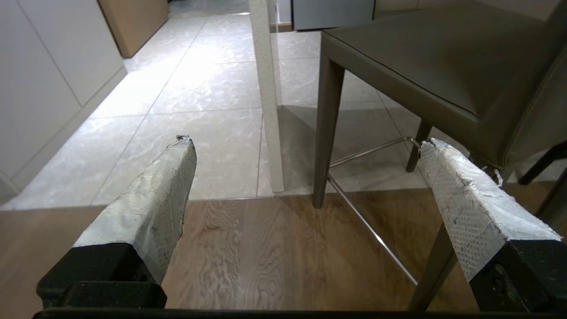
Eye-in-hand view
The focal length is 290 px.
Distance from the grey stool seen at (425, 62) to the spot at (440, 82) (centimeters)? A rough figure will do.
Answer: 6 cm
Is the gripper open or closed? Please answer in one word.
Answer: Open
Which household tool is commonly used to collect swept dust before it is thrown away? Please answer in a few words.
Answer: A dustpan
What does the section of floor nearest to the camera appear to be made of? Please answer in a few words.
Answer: Wood or wood-effect planks
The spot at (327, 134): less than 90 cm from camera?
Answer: yes
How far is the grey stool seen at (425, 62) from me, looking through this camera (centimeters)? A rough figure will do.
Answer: 44 cm
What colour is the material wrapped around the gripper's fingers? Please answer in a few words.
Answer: White or off-white
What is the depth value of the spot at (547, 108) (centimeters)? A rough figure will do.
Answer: 26 cm
